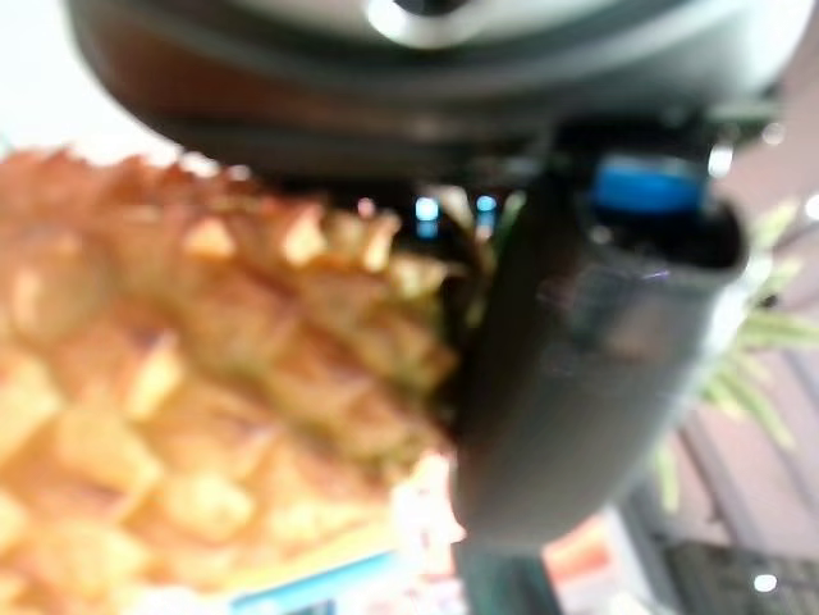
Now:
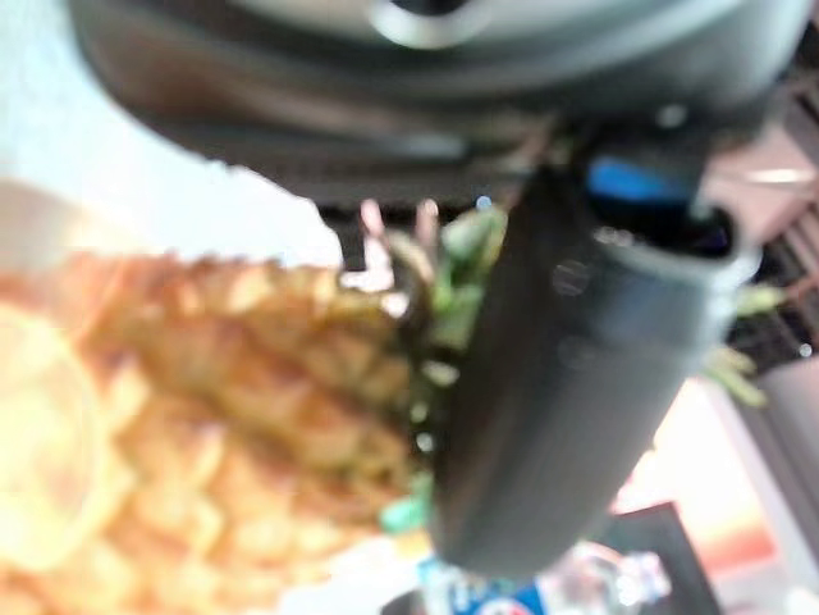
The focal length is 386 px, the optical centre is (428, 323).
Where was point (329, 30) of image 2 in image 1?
on the gripper
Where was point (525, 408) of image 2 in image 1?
on the gripper
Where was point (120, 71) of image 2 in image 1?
on the gripper
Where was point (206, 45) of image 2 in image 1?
on the gripper
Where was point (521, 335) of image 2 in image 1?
on the gripper
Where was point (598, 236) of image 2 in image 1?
on the gripper
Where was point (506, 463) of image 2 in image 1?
on the gripper
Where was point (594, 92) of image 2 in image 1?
on the gripper
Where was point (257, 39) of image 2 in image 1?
on the gripper
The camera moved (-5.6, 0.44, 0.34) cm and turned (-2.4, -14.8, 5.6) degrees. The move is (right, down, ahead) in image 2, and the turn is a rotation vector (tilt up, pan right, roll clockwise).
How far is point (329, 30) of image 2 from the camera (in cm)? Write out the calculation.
In image 1: it moves with the camera, so can't triangulate
Estimated depth ≈ 4.0 cm
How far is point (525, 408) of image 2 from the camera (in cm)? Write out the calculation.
In image 1: it moves with the camera, so can't triangulate
Estimated depth ≈ 5.5 cm
